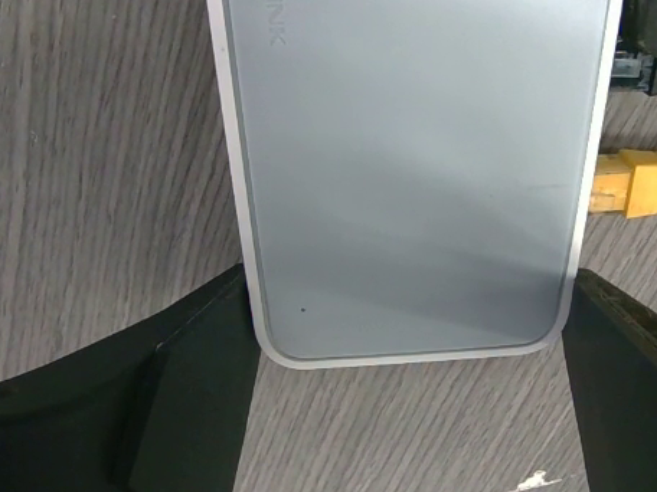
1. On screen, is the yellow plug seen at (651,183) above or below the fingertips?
above
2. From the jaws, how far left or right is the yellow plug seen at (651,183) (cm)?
5.3 cm right
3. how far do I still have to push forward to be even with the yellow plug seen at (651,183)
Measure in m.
~0.007 m
